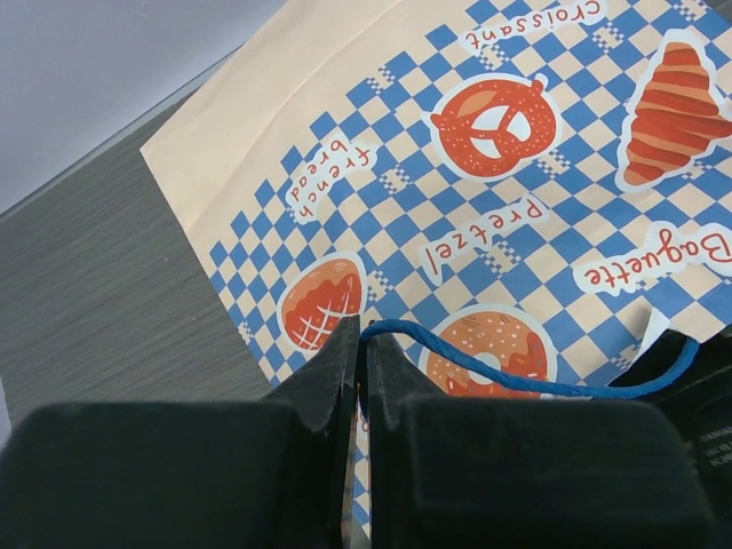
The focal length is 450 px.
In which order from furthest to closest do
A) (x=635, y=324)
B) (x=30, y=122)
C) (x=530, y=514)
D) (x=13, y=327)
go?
(x=13, y=327) → (x=30, y=122) → (x=635, y=324) → (x=530, y=514)

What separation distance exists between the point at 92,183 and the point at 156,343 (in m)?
0.21

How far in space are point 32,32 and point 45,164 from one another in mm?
183

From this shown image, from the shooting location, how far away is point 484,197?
0.642 feet

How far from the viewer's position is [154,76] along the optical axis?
47.0cm

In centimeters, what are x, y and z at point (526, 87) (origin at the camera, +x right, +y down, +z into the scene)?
(7.3, -8.6, 20.3)

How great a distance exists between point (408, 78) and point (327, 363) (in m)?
0.16

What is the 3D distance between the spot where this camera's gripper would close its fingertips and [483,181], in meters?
0.09

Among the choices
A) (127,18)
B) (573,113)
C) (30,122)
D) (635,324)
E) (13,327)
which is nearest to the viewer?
(635,324)

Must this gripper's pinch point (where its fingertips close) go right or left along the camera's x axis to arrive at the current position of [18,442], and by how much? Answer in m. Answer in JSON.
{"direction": "left", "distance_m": 0.023}

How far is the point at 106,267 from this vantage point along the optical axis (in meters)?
0.49

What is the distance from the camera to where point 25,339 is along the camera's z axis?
0.52 m

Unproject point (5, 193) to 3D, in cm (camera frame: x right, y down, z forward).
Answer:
(-44.1, -10.1, 54.1)

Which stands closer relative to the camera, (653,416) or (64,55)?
(653,416)

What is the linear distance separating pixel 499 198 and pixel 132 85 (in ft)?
1.46

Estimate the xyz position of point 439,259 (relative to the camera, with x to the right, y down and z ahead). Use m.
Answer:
(0.032, -0.007, 0.194)

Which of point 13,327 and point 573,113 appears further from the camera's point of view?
point 13,327

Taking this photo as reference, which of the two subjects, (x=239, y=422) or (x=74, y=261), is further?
(x=74, y=261)

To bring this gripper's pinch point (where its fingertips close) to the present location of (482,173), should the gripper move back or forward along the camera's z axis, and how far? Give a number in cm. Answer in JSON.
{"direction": "forward", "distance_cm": 4.9}

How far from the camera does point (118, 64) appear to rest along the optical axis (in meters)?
0.44

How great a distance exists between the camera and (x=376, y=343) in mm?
118

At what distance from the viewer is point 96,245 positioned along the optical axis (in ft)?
1.63

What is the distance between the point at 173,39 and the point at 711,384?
0.51m

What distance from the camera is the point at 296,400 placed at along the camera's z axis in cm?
8.0

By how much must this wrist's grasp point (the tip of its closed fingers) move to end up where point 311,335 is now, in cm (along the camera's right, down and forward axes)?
(-2.4, 1.1, 6.3)

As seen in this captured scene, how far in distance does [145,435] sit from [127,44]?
0.51m

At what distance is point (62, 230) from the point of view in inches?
20.38
